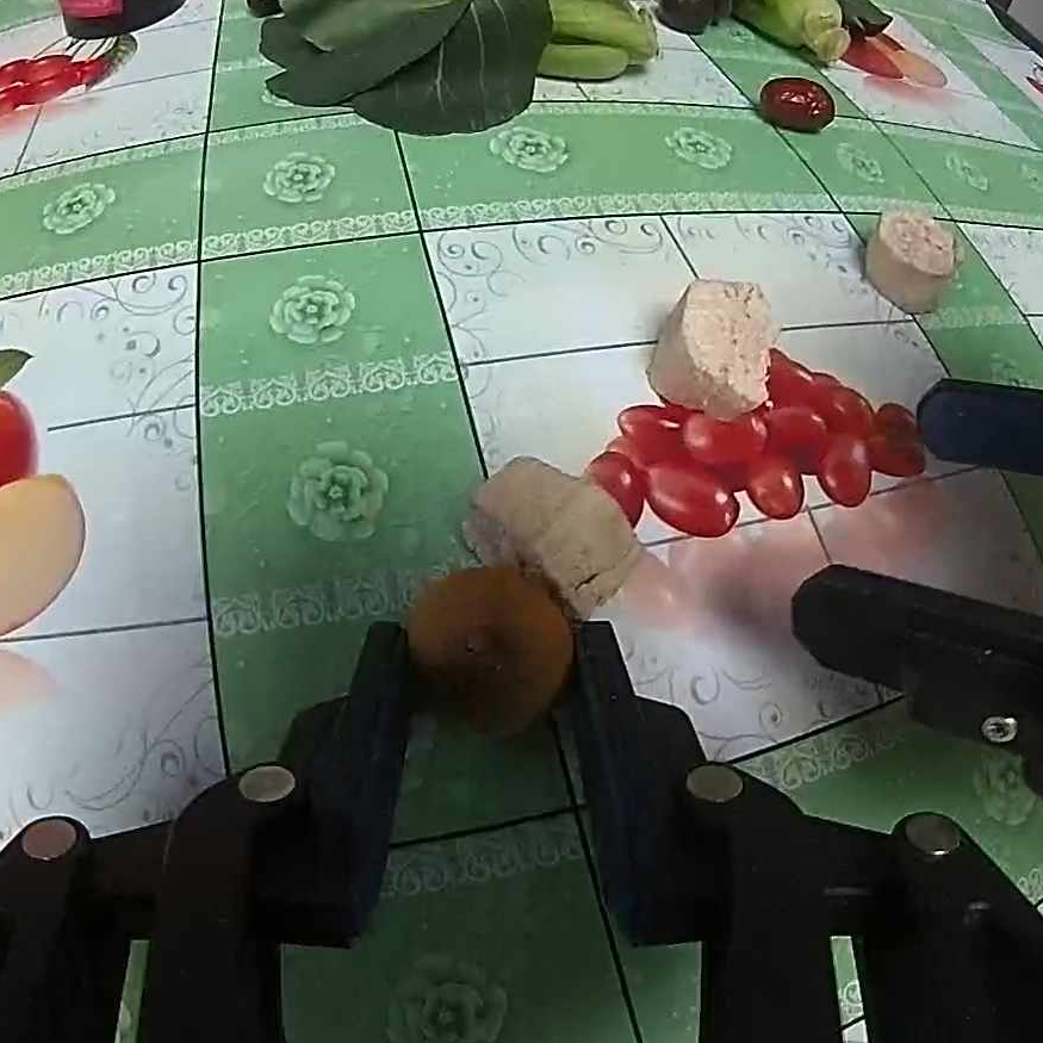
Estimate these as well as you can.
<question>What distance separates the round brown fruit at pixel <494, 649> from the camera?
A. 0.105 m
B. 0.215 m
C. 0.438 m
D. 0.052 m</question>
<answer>A</answer>
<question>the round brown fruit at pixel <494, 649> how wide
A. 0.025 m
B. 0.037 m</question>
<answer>A</answer>
